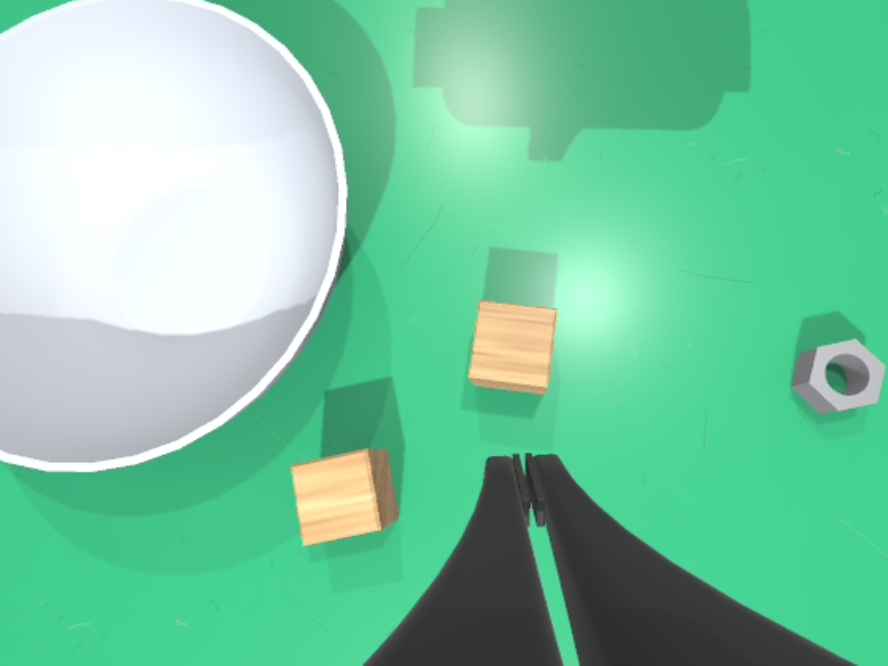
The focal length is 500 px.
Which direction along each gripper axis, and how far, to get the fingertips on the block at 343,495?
left by 5.6 cm, down by 5.1 cm and forward by 7.8 cm
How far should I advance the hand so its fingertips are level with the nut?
10.1 cm
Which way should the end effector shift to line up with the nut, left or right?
right
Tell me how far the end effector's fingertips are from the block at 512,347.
9.5 cm
